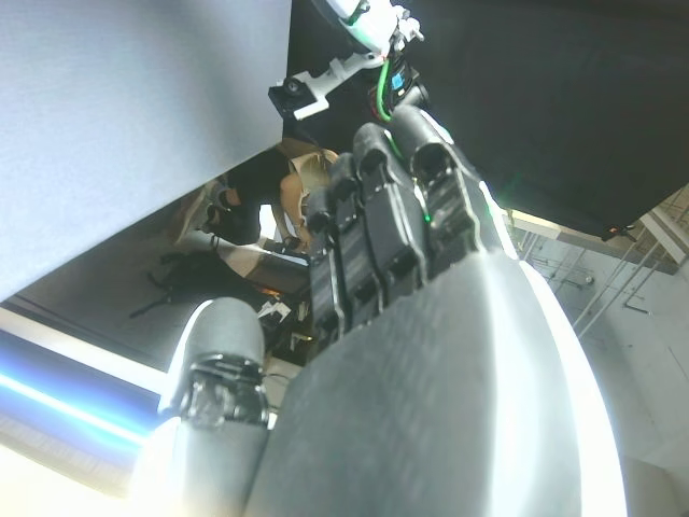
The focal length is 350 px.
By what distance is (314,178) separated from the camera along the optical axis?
2.963 ft

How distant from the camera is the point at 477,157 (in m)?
0.868

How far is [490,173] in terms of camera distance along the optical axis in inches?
34.98
